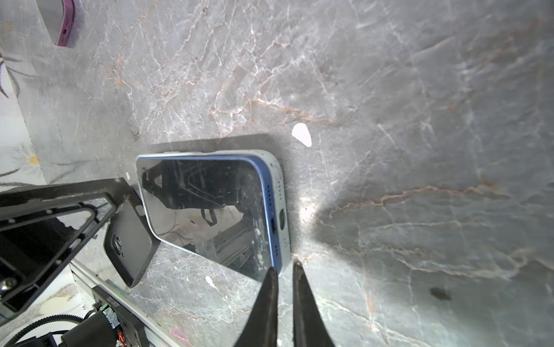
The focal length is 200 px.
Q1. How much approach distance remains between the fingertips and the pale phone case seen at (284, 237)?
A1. approx. 0.024 metres

